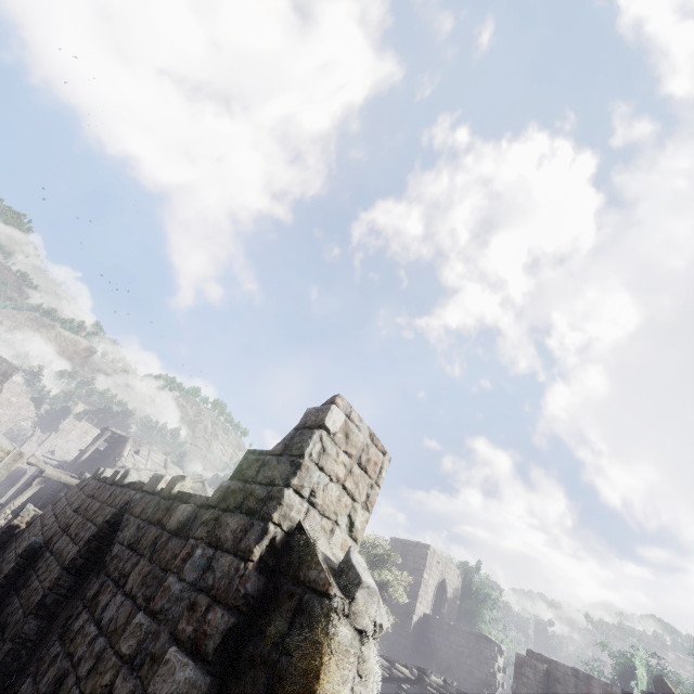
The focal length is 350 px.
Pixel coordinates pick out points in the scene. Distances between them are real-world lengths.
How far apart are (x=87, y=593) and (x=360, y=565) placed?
511 cm

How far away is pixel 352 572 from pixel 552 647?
4277 inches

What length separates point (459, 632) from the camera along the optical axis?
24625 millimetres

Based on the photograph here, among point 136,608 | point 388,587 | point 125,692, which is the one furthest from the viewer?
point 388,587

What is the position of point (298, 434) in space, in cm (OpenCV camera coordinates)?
(-58, 105, 417)

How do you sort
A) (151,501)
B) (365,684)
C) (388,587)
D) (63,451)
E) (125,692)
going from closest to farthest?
(365,684), (125,692), (151,501), (388,587), (63,451)

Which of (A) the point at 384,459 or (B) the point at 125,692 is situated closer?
(B) the point at 125,692

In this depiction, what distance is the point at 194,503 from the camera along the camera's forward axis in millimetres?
5160

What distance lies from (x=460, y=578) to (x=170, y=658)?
35.6m

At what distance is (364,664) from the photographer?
2.51m

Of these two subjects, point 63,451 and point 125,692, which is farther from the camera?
point 63,451

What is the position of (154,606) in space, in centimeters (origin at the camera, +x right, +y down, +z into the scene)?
(-195, 263, 351)

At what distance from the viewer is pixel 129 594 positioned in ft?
15.1

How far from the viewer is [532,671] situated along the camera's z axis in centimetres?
1573

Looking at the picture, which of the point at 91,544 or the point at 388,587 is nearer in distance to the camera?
the point at 91,544

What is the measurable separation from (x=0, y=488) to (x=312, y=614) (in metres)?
58.0

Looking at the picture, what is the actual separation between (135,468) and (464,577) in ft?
105

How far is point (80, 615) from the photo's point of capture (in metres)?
5.04

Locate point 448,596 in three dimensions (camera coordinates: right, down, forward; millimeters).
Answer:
(8624, 21260, 29516)

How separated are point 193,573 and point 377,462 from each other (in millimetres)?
2340

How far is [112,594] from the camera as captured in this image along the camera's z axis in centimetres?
488

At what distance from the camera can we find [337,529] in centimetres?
389

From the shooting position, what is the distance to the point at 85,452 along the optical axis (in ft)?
121
